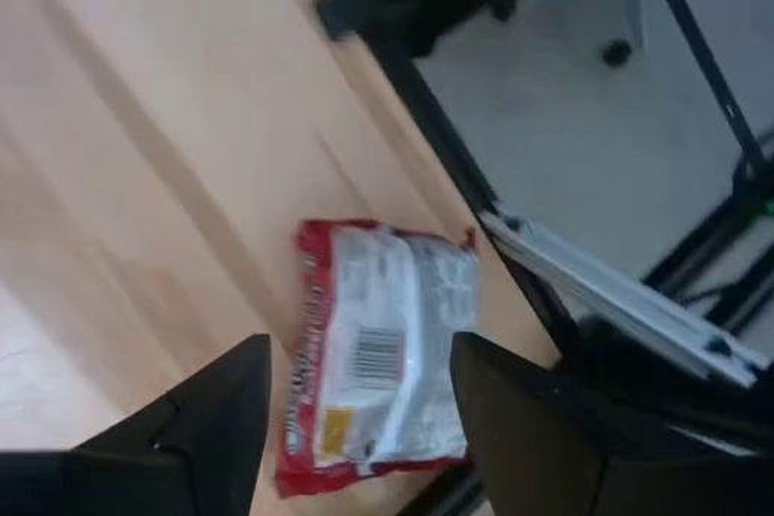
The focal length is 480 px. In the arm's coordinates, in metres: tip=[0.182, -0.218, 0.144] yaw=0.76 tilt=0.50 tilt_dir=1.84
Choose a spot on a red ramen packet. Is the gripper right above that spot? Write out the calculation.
Red ramen packet: pixel (389, 277)
Where the gripper would land: (272, 331)
Gap right in the picture ≈ 0.055 m
Gap up in the picture ≈ 0.029 m
Picture right, in the arm's axes = (cos(yaw), sin(yaw)) = (cos(0.76), sin(0.76)) = (0.725, 0.689)
Picture up, in the arm's axes = (-sin(yaw), cos(yaw)) = (-0.689, 0.725)
Move = gap right × picture right + gap up × picture up = 0.055 × (0.725, 0.689) + 0.029 × (-0.689, 0.725) = (0.020, 0.059) m
New position = tip + move = (0.182, -0.218) + (0.020, 0.059) = (0.202, -0.159) m
Distance to move = √(0.020² + 0.059²) = 0.062 m
Lined up (within 0.02 m)? 0.062 ≥ 0.02, so no
